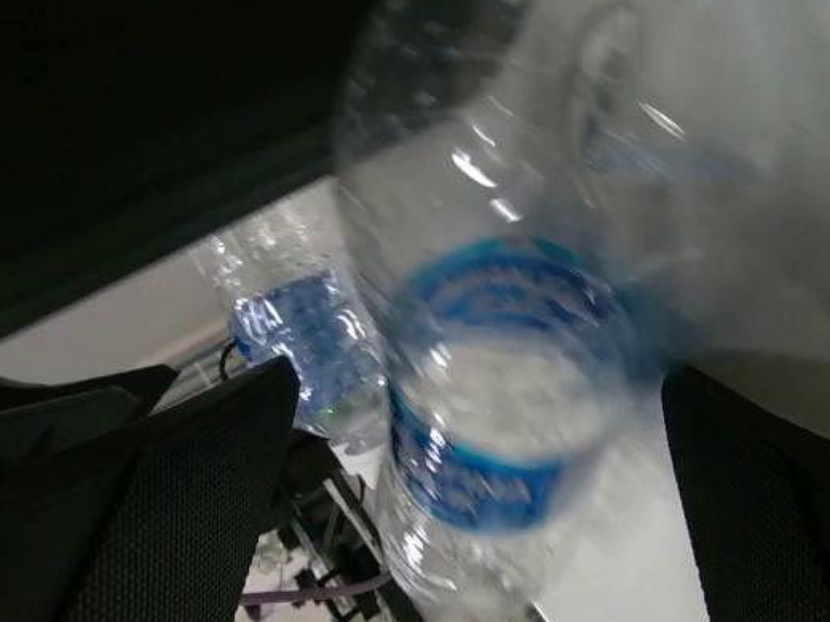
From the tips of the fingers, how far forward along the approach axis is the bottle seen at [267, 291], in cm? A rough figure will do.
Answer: 13cm or so.
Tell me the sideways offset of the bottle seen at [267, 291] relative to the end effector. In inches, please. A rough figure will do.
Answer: Roughly 5in left.
